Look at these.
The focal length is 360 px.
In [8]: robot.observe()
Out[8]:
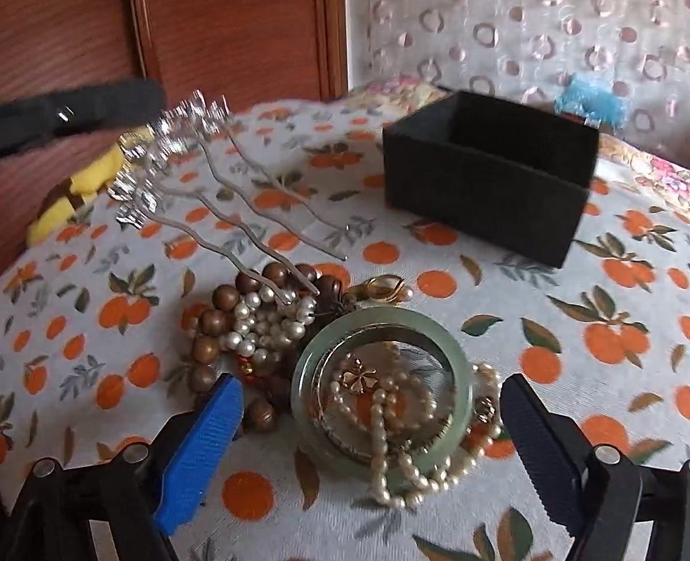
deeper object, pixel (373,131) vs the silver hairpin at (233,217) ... Pixel (373,131).
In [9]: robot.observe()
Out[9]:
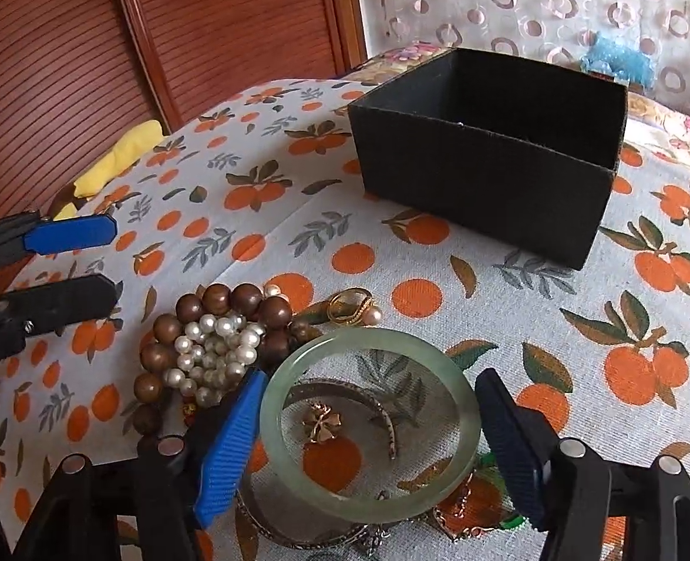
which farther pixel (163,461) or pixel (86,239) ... Pixel (86,239).
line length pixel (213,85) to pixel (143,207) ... 77.2 centimeters.
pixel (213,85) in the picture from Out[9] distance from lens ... 84.0 centimeters.
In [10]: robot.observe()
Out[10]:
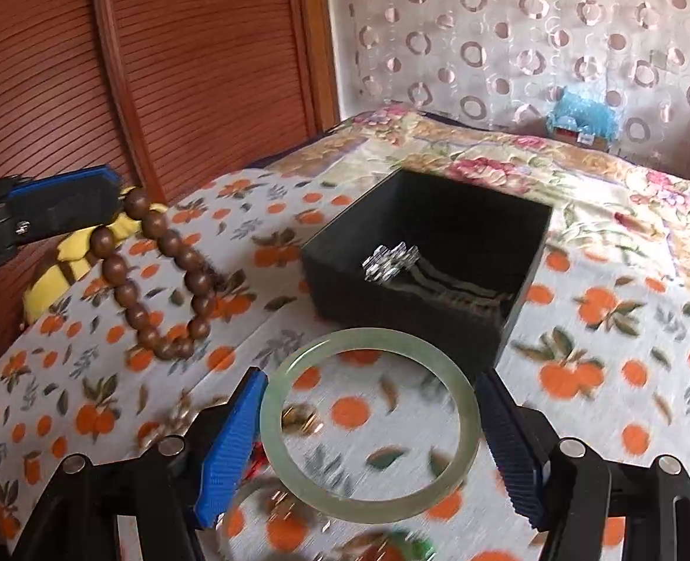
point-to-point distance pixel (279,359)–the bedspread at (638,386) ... 23.6 centimeters.
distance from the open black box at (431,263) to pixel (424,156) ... 96.1 centimeters.
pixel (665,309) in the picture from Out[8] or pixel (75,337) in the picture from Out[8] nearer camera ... Pixel (665,309) in the picture from Out[8].
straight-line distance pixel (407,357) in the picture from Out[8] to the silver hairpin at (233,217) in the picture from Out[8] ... 16.5 centimeters.
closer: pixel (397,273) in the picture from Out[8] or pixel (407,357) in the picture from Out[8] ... Pixel (407,357) in the picture from Out[8].
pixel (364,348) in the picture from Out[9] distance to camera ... 14.2 centimeters.
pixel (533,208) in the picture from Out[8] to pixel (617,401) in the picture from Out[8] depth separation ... 4.8 centimeters.
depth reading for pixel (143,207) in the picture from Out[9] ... 26.2 centimeters.
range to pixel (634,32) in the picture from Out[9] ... 100.7 centimeters.
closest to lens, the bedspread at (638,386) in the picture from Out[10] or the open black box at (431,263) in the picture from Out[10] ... The bedspread.
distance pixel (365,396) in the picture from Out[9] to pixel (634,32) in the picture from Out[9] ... 206.6 centimeters.
